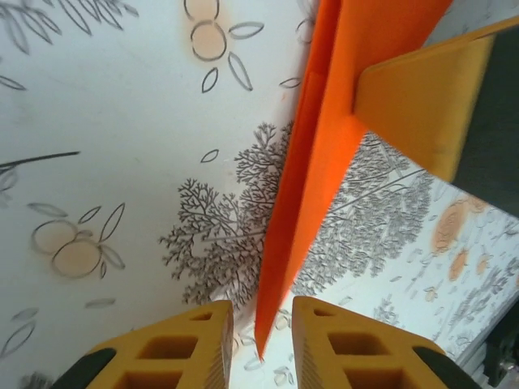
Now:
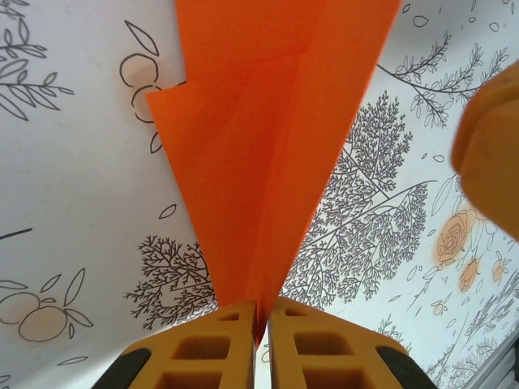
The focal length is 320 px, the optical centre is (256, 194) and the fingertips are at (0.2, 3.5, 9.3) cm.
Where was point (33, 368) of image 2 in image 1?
[61, 306]
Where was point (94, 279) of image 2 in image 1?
[132, 216]
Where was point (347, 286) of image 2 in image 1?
[358, 260]
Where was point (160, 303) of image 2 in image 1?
[190, 252]
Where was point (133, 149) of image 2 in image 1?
[186, 85]
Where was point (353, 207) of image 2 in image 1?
[372, 180]
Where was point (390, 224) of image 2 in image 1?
[401, 204]
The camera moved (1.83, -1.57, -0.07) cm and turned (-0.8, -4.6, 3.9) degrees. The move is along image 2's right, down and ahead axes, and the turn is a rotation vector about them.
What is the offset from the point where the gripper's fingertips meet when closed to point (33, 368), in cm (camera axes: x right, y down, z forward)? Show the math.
Same point in image 1: (61, 306)
Lens distortion: small
Corrected for the turn = (61, 306) rotated by (0.8, 4.6, -3.9) degrees = (103, 308)
Parallax in x = 103 - 33 = 70 px
Pixels from centre = 103 - 256 = -153 px
Depth = (focal length * move right - pixels from centre * move ahead) / parallax = (320 * 1.83 - (-153) * (-0.07)) / 70 = (585.6 - 10.71) / 70 = 574.89 / 70 = 8.2 cm
Right of the camera = (x - centre x) * depth / focal length = (33 - 256) * 8.2 / 320 = -5.7 cm
Down from the camera = (y - centre y) * depth / focal length = (368 - 194) * 8.2 / 320 = 4.5 cm
From the fingertips = (right, down, depth) - fingertips = (-5.7, 4.5, 8.2) - (0.2, 3.5, 9.3) = (-5.9, 1.0, -1.1) cm
Between the fingers? no
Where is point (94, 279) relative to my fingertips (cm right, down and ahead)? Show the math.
Same point in image 1: (132, 216)
Lens distortion: small
Corrected for the turn = (132, 216) rotated by (0.8, 4.6, -3.9) degrees = (162, 218)
Parallax in x = 162 - 94 = 68 px
Pixels from centre = 162 - 256 = -94 px
Depth = (focal length * move right - pixels from centre * move ahead) / parallax = (320 * 1.83 - (-94) * (-0.07)) / 68 = (585.6 - 6.58) / 68 = 579.02 / 68 = 8.5 cm
Right of the camera = (x - centre x) * depth / focal length = (94 - 256) * 8.5 / 320 = -4.3 cm
Down from the camera = (y - centre y) * depth / focal length = (279 - 194) * 8.5 / 320 = 2.3 cm
From the fingertips = (right, down, depth) - fingertips = (-4.3, 2.3, 8.5) - (0.2, 3.5, 9.3) = (-4.5, -1.2, -0.8) cm
Between the fingers? maybe
